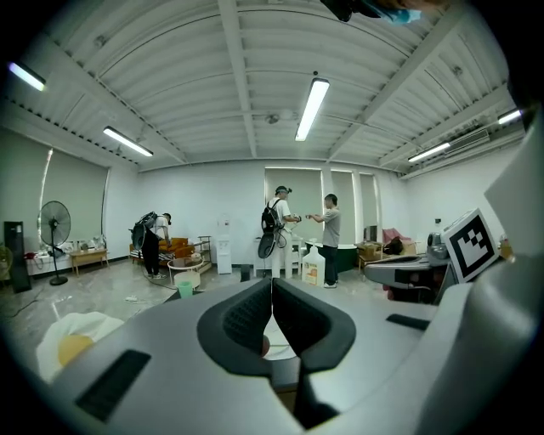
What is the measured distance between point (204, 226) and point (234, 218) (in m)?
0.80

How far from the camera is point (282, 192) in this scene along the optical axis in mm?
2344

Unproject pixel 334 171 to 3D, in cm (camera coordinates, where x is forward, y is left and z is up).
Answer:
(356.5, -191.8, 133.5)

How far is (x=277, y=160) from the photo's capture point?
11.039ft

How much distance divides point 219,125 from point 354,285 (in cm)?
393.3

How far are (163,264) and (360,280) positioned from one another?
428.9 centimetres

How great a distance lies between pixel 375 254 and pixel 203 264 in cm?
388.6

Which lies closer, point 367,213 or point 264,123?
point 264,123

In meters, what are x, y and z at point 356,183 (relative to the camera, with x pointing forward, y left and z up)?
(3.527, -2.661, 1.000)

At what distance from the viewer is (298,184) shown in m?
3.44

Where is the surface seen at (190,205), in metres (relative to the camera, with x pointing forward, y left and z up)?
(3.029, 2.088, 0.258)

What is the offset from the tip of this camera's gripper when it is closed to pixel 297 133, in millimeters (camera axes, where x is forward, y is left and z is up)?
(1884, -441, 1466)

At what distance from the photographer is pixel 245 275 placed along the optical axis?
58.3 centimetres

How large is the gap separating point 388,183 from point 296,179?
3404mm

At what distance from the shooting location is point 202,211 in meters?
3.06

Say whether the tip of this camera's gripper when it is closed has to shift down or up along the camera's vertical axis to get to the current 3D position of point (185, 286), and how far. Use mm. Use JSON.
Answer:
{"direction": "down", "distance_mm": 293}

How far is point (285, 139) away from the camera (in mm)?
2666

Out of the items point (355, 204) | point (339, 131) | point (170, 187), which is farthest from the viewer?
point (355, 204)

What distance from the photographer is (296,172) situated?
345.9 centimetres

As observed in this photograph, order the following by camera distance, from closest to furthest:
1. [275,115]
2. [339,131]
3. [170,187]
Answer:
1. [275,115]
2. [339,131]
3. [170,187]

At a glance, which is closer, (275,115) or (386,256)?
(275,115)

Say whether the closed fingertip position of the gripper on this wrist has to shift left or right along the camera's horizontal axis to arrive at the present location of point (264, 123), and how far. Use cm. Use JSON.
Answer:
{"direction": "left", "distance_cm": 12.8}

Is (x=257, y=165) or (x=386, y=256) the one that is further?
(x=257, y=165)

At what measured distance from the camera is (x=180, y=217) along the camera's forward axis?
2.97 meters

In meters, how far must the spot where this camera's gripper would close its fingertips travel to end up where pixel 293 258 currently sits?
2.73

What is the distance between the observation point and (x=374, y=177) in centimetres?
362.1

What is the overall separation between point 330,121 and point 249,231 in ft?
9.78
